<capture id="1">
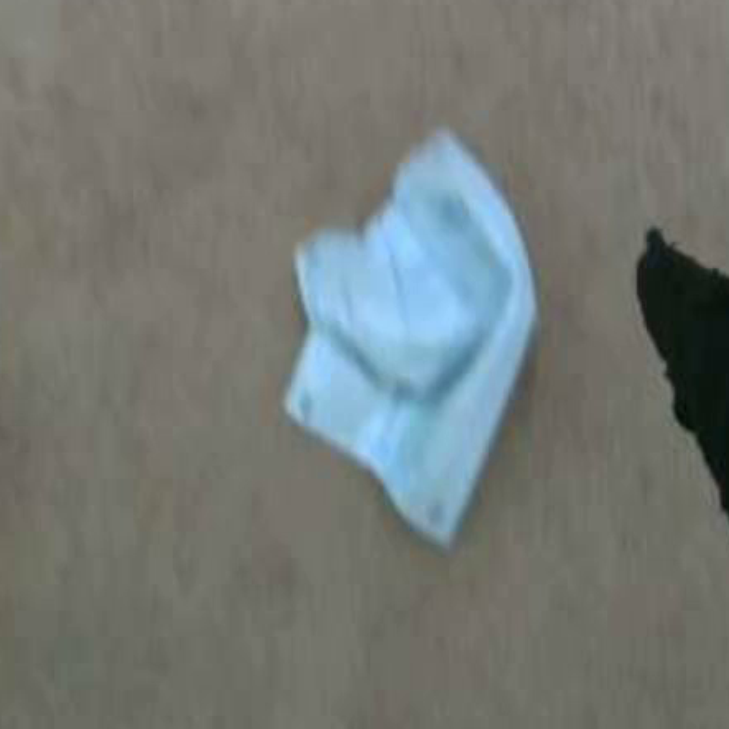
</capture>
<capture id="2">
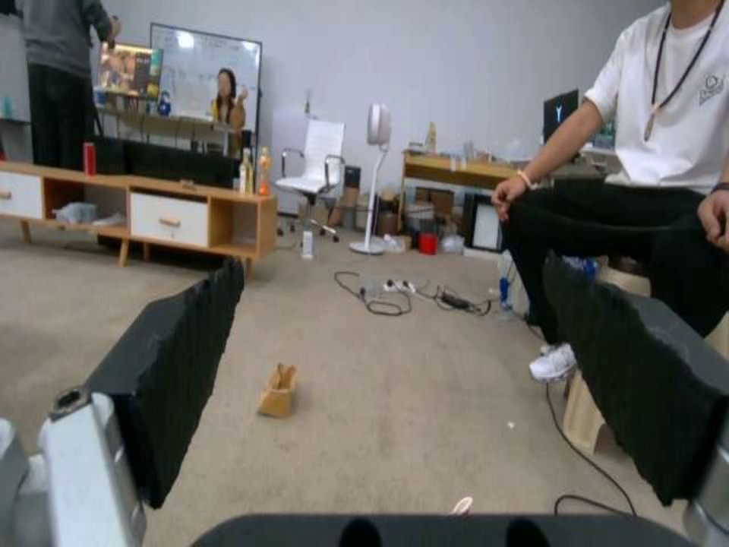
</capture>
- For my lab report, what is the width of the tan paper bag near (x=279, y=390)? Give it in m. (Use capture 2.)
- around 0.09 meters
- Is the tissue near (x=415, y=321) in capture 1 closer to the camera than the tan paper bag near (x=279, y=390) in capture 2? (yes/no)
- yes
